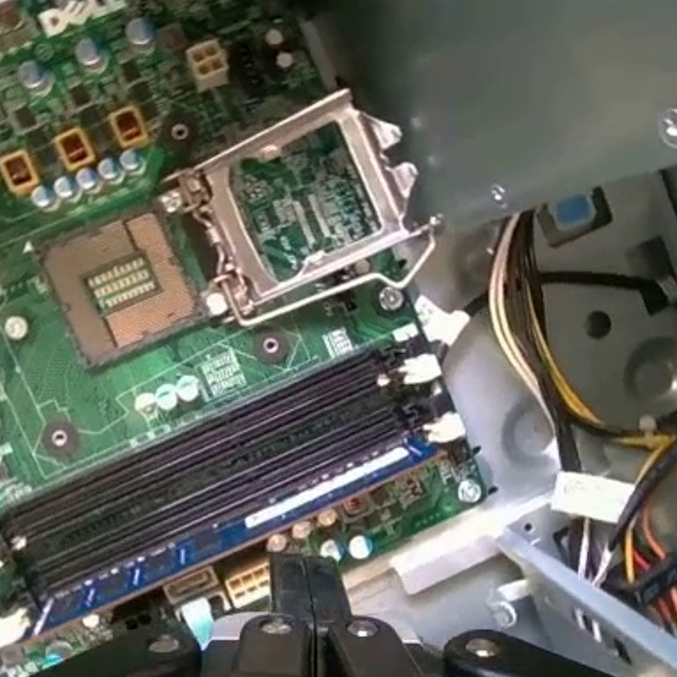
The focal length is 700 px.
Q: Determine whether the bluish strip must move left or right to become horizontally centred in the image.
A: right
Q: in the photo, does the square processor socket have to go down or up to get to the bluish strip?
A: down
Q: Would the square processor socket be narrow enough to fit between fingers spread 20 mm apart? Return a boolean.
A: false
